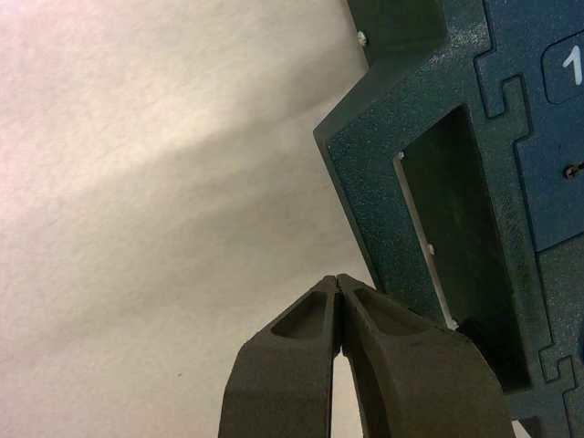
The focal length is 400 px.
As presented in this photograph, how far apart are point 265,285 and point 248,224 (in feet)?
0.117

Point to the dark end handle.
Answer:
[383,195]

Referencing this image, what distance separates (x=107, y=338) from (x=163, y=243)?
0.064 meters

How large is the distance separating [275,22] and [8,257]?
16.6cm

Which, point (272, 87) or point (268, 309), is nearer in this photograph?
point (272, 87)

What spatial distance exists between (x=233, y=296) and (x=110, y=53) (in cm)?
12.8

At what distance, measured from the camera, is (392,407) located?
7.1 cm

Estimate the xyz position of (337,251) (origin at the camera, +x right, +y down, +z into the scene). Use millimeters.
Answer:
(25, 17, 212)

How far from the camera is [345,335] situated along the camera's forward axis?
121mm

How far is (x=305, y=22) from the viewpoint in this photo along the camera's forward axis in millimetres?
172

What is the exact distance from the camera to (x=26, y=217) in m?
0.188

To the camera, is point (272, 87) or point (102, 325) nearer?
point (272, 87)

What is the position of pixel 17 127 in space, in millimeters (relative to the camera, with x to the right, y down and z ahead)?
(-117, -39, 175)

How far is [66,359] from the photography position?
215 millimetres

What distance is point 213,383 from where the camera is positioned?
231 mm

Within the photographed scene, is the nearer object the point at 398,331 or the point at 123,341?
the point at 398,331

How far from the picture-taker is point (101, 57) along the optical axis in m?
0.169

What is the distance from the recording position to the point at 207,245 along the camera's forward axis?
7.96 inches
